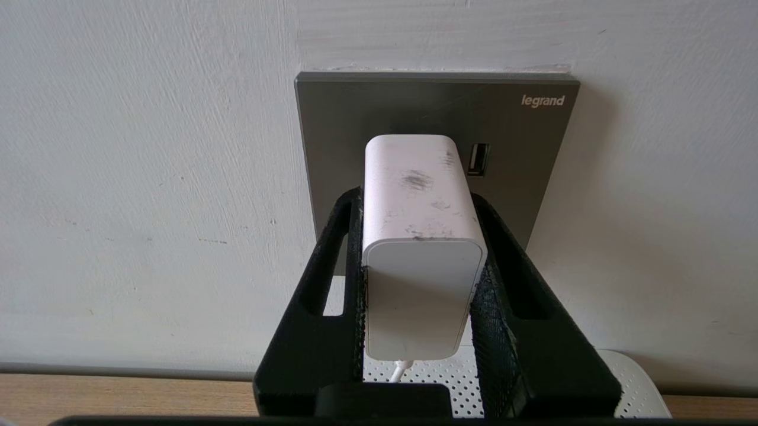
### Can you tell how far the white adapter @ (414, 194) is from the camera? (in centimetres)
About 10.4 centimetres from the camera.

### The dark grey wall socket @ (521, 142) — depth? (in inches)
5.4 inches or so.

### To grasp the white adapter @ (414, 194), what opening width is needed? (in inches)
Looks like 1.2 inches.

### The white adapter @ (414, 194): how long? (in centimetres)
Looks like 7.3 centimetres.

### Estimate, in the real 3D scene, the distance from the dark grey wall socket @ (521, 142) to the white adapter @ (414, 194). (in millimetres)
Close to 56 millimetres.

